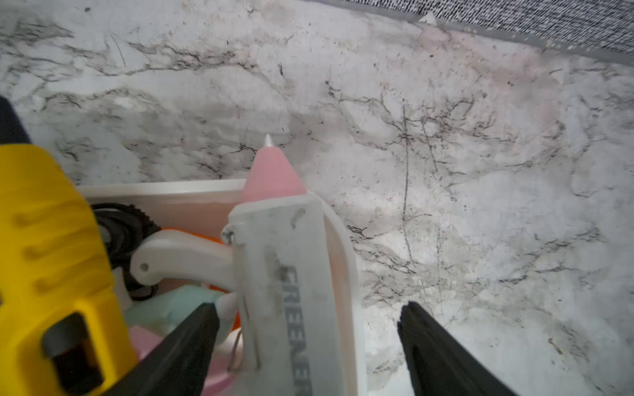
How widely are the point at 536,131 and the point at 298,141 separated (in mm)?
244

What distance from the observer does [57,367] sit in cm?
7.7

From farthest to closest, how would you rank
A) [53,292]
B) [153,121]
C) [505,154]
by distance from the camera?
[505,154] > [153,121] > [53,292]

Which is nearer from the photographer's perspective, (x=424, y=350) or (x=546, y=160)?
(x=424, y=350)

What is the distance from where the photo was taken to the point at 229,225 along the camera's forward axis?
0.085 m

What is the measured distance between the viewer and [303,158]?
190 mm

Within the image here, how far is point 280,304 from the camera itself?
8.2 centimetres

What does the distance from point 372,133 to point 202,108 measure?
0.483 feet

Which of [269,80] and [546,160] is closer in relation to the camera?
[269,80]

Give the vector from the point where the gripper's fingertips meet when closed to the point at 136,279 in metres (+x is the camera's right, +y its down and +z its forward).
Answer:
(-0.094, -0.007, 0.025)

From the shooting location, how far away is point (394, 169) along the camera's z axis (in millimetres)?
200

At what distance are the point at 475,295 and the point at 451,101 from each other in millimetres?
170

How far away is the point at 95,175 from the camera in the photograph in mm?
166

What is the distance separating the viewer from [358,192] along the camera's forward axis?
193 mm

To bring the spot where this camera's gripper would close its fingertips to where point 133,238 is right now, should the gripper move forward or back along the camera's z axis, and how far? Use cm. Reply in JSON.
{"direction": "forward", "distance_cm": 2.5}

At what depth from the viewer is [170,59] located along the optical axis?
0.183 metres

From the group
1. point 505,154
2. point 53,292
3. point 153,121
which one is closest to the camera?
point 53,292

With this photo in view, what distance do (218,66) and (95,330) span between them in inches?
7.19

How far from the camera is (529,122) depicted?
22.5cm

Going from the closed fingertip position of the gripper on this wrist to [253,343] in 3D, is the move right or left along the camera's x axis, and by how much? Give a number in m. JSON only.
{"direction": "left", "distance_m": 0.021}

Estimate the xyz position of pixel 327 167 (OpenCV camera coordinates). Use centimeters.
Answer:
(1.5, -2.0, 19.2)

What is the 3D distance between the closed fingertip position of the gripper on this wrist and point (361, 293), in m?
0.104

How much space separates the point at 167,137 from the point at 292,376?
177mm

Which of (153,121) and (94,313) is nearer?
(94,313)

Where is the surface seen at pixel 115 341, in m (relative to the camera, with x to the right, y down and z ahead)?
(-0.069, 0.049, 0.079)

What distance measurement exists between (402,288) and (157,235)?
0.610 feet

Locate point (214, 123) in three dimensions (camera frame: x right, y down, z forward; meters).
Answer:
(-0.078, -0.053, 0.183)
